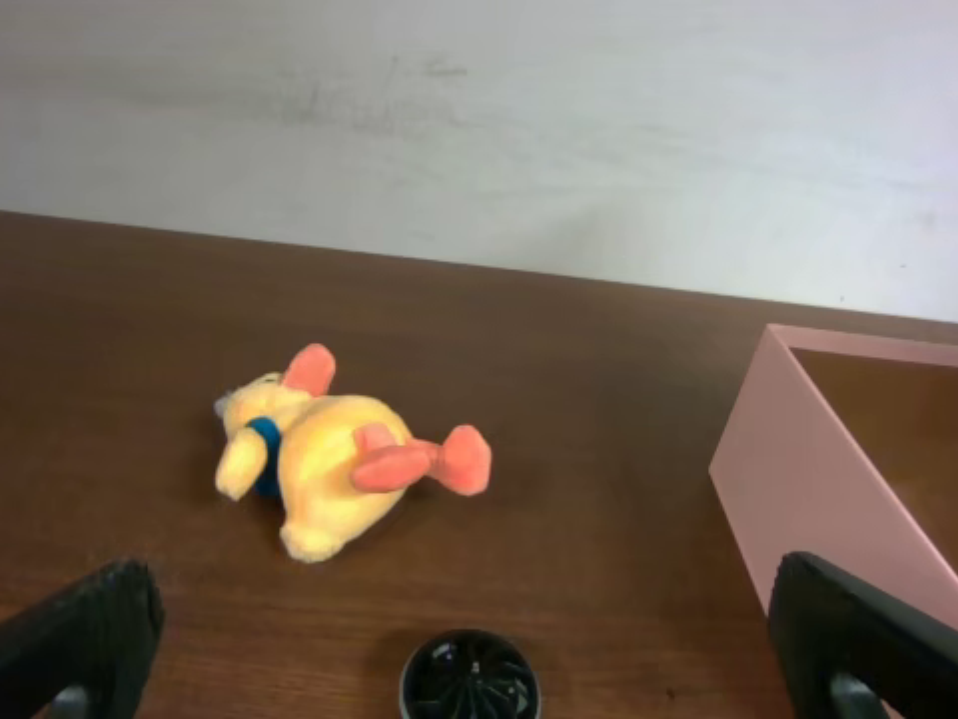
Because of the yellow-orange plush toy, which side of the frame is the safe lane, right or left?

Right.

If the image centre were the origin and the x-axis pointed left, would the yellow-orange plush toy's x value be negative or positive?

Positive.

